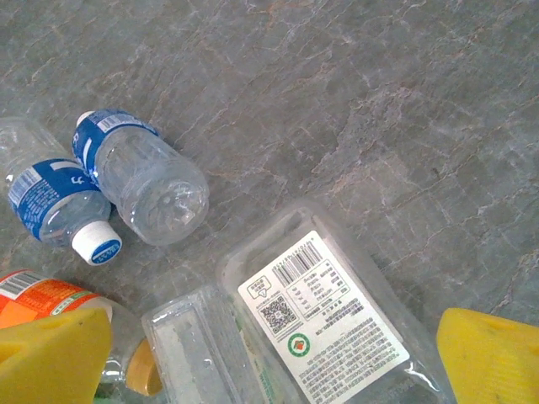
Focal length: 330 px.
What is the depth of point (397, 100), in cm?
25.2
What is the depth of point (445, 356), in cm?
9.1
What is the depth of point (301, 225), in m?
0.217
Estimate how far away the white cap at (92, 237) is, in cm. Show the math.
True size ~ 3.3 cm
Edge pixels: (82, 227), (111, 257)
Size in pixels = sqrt((111 - 82)**2 + (257 - 227)**2) = 42 px
Depth = focal length * true size / size in pixels = 330 * 3.3 / 42 = 25.9 cm
